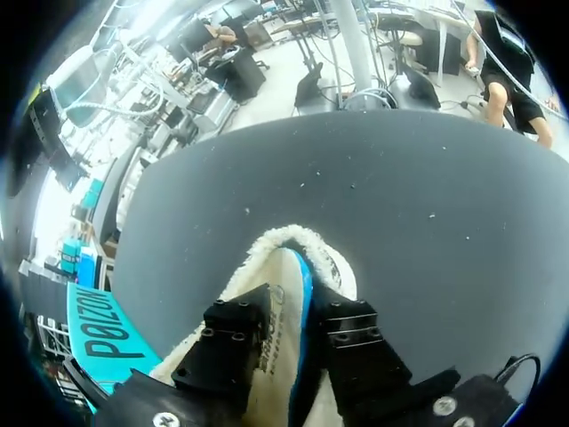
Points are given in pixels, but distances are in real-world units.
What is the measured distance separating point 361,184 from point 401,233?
0.054 metres

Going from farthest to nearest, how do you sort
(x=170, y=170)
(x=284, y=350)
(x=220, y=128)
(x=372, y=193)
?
1. (x=220, y=128)
2. (x=170, y=170)
3. (x=372, y=193)
4. (x=284, y=350)

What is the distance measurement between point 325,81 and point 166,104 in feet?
10.070

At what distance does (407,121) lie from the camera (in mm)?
154

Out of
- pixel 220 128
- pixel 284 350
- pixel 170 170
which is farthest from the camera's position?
pixel 220 128

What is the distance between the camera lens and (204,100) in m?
1.392

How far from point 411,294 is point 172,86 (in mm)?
2166

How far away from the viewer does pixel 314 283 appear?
96 mm

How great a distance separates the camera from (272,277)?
0.106 metres

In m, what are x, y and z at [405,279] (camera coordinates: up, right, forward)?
(-0.044, 0.085, 0.114)

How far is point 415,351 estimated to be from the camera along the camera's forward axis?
0.089 metres

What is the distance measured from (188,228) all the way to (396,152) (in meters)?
0.261

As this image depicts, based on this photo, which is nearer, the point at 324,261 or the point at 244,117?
the point at 324,261

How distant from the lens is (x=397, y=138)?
6.01 inches

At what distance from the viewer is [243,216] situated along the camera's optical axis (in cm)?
19.3

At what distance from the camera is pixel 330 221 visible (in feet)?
0.504

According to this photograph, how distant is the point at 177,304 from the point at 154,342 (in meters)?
0.112

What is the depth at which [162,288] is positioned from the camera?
214mm

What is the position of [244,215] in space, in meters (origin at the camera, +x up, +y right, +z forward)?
(0.004, -0.048, 0.193)

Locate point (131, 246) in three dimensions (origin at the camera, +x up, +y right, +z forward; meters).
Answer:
(-0.062, -0.357, 0.307)

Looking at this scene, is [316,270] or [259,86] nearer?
[316,270]

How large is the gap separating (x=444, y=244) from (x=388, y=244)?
4.8 cm

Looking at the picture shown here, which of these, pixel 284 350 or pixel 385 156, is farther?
pixel 385 156
